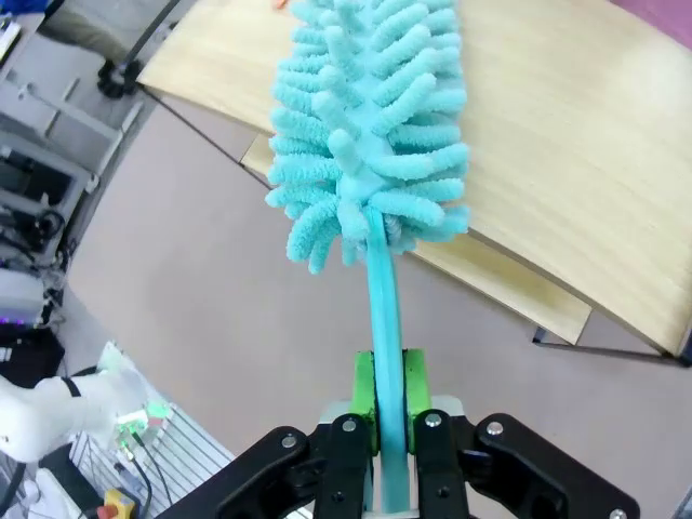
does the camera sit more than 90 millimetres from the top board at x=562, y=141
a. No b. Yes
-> b
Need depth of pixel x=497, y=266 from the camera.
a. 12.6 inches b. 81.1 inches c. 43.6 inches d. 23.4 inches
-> a
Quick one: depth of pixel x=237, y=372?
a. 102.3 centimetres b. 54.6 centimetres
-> b
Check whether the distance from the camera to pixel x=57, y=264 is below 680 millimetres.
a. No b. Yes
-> a
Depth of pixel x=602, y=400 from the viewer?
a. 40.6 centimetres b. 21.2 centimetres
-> a
